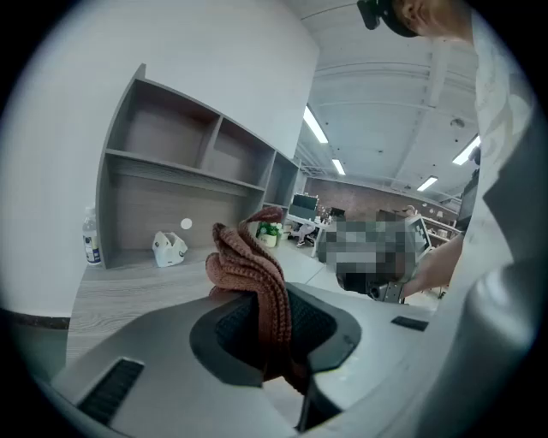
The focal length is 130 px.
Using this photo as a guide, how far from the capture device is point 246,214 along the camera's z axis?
0.721 meters

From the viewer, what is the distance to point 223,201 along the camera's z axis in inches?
24.89

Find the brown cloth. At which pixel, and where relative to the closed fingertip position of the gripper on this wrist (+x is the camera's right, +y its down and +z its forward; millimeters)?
[250, 272], offset (-25, -16, -24)

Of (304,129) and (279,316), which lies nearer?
(279,316)

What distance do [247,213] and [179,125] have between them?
1.726 ft

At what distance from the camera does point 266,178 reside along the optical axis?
2.082ft

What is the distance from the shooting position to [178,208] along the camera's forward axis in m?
0.470

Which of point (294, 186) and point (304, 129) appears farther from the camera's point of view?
point (304, 129)

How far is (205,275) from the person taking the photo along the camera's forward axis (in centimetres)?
40.2

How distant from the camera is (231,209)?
0.681 meters

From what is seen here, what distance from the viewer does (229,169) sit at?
0.600m

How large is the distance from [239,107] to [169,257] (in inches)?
29.22

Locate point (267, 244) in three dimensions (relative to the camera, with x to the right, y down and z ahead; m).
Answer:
(-0.044, 0.166, 0.827)

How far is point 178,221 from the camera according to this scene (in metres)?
0.483

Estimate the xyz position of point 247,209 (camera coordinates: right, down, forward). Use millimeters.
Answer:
(-149, -54, 714)

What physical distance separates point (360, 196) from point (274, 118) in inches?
190.96

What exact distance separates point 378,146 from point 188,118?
3732mm
